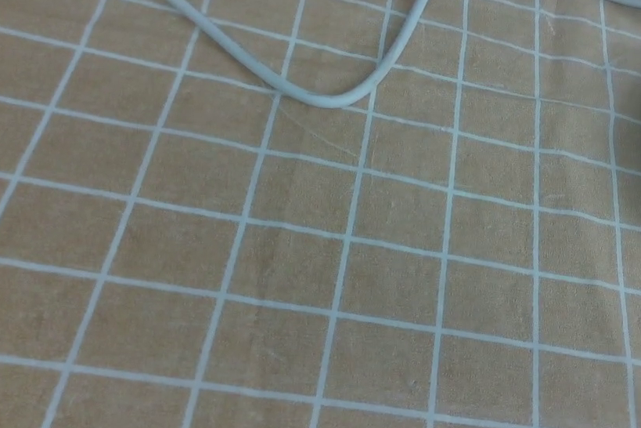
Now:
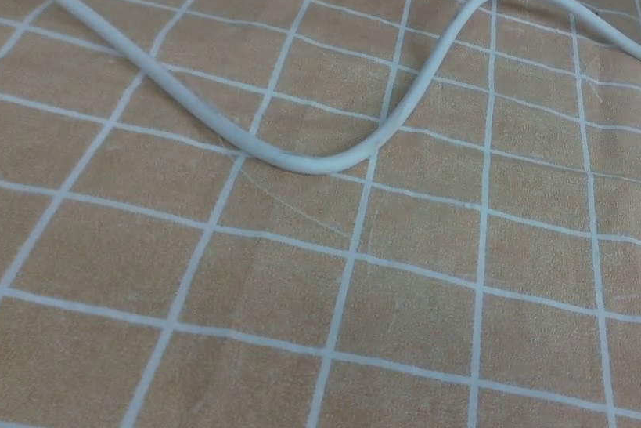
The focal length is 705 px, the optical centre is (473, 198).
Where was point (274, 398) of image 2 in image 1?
[314, 266]
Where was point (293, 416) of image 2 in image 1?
[326, 278]
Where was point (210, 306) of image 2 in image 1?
[268, 207]
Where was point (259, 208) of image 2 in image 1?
[293, 135]
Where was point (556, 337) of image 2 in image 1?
[503, 225]
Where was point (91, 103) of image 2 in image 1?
[166, 56]
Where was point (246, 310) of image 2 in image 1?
[291, 209]
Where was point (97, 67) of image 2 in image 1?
[165, 25]
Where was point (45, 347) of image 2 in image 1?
[168, 235]
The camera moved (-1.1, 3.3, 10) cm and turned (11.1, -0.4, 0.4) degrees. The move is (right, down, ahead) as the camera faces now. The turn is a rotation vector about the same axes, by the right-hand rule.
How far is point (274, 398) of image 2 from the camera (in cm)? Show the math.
Match in image 1: (314, 266)
Lens distortion: small
With the camera's turn undone = (314, 266) rotated by (-11.1, 0.4, -0.4) degrees = (314, 409)
Shift in x = 314 - 274 = 40 px
Pixels from centre = 314 - 473 = -159 px
Depth = (focal length * move right - pixels from centre * move ahead) / shift = (705 * (-1.1) - (-159) * 10) / 40 = (-775.5 - (-1590)) / 40 = 814.5 / 40 = 20.4 cm
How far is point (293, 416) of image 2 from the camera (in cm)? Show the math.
Match in image 1: (326, 278)
Lens distortion: small
With the camera's turn undone = (326, 278) rotated by (-11.1, 0.4, -0.4) degrees = (326, 422)
Shift in x = 326 - 293 = 33 px
Pixels from centre = 326 - 473 = -147 px
Depth = (focal length * move right - pixels from centre * move ahead) / shift = (705 * (-1.1) - (-147) * 10) / 33 = (-775.5 - (-1470)) / 33 = 694.5 / 33 = 21.0 cm
